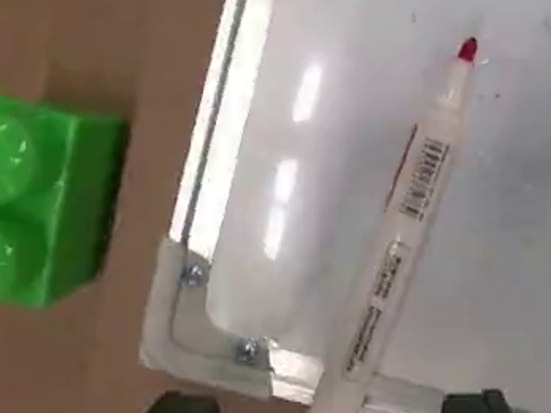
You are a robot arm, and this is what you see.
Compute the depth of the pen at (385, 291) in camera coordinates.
Its depth is about 18.2 centimeters.
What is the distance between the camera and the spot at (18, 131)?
About 18.2 centimeters.
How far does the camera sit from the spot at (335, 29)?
Looks like 19.2 centimeters.
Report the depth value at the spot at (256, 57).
Depth: 19.7 centimeters.
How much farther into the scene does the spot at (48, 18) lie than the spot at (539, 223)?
Close to 4.2 centimeters.
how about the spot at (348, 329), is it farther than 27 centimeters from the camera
No.
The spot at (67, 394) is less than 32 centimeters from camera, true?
Yes.
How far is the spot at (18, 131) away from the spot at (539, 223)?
Roughly 15.7 centimeters in a straight line.
